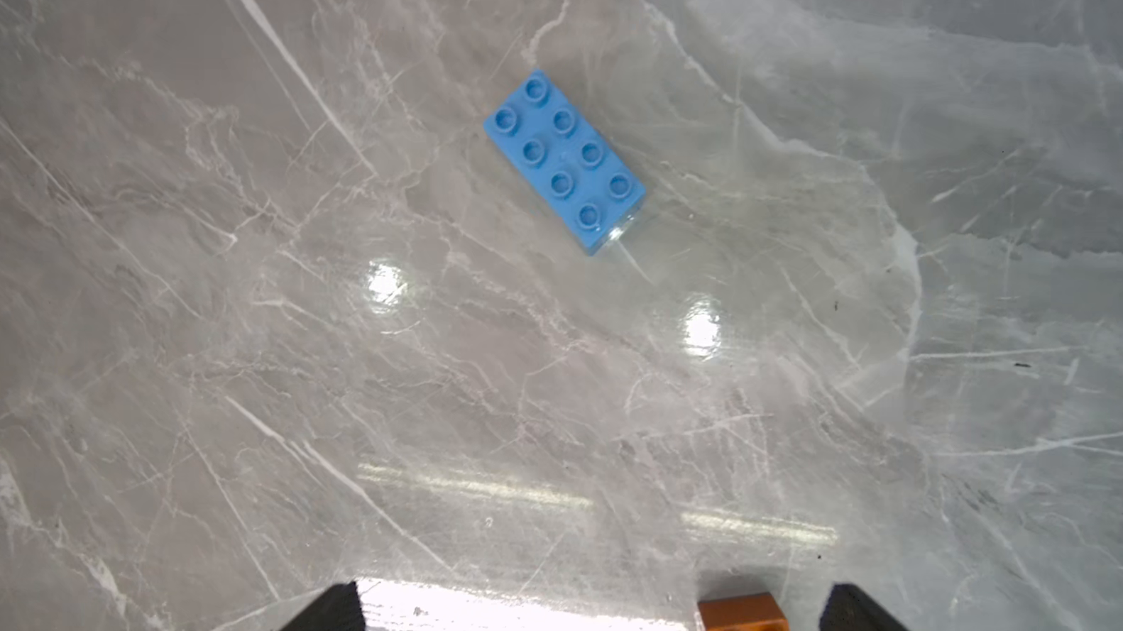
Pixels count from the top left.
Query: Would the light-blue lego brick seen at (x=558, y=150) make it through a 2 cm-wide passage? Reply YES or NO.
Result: NO
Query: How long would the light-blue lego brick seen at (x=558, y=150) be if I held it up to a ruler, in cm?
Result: Looks like 6 cm.
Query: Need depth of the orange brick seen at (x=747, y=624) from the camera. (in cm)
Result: Roughly 19 cm from the viewpoint.
